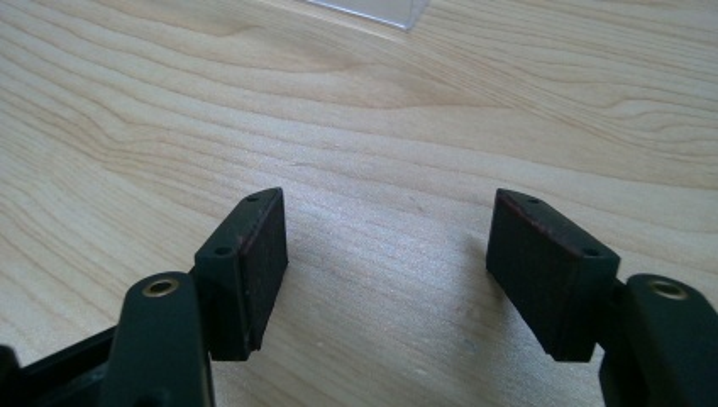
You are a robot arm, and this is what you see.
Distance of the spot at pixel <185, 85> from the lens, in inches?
5.7 in
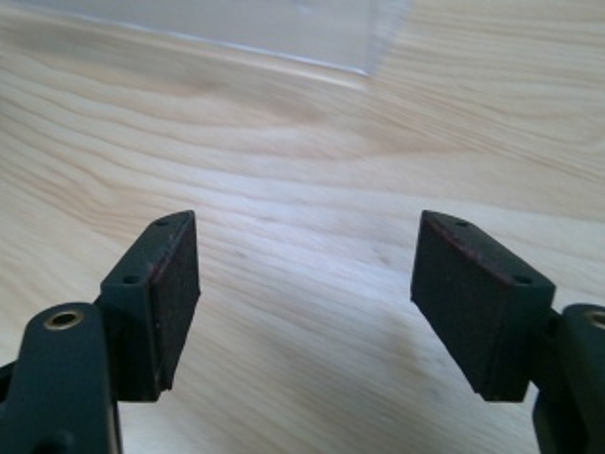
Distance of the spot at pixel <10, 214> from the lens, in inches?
6.3 in
